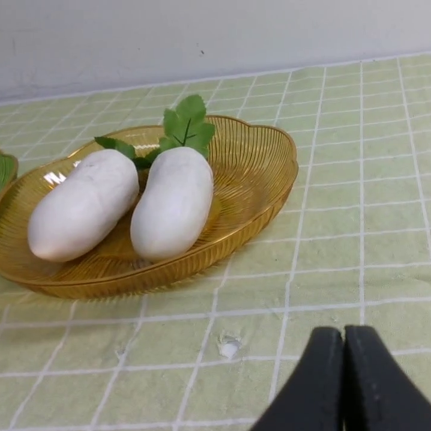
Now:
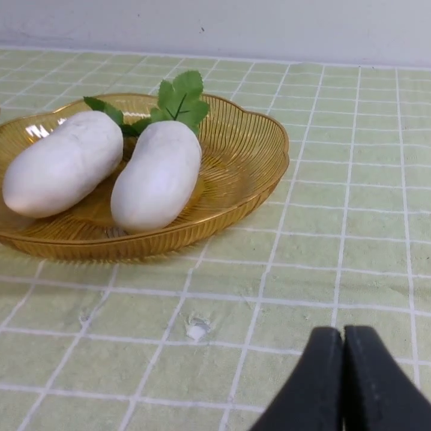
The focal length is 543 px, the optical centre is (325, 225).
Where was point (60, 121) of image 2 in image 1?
[76, 164]
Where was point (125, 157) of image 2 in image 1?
[141, 189]
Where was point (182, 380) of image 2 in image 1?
[220, 399]
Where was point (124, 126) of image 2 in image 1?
[137, 159]
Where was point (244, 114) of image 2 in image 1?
[250, 128]
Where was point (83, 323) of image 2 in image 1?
[120, 356]
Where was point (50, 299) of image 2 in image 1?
[87, 338]
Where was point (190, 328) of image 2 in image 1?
[222, 346]
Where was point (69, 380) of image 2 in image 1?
[112, 414]
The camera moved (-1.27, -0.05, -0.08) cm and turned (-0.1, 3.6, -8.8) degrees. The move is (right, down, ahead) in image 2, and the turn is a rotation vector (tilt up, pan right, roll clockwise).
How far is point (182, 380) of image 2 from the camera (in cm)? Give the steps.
Match in image 1: (220, 399)
Lens distortion: small
Corrected for the turn = (220, 399) rotated by (0.1, -3.6, 8.8) degrees = (158, 380)
Parallax in x = 158 - 182 = -24 px
Pixels from centre = 158 - 325 = -167 px
Depth = (focal length * move right - pixels from centre * move ahead) / parallax = (543 * (-1.27) - (-167) * (-0.08)) / (-24) = (-689.61 - 13.36) / (-24) = -702.97 / (-24) = 29.3 cm
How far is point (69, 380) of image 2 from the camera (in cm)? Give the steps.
Match in image 1: (112, 414)
Lens distortion: small
Corrected for the turn = (112, 414) rotated by (0.1, -3.6, 8.8) degrees = (44, 380)
Parallax in x = 44 - 69 = -25 px
Pixels from centre = 44 - 325 = -281 px
Depth = (focal length * move right - pixels from centre * move ahead) / parallax = (543 * (-1.27) - (-281) * (-0.08)) / (-25) = (-689.61 - 22.48) / (-25) = -712.09 / (-25) = 28.5 cm
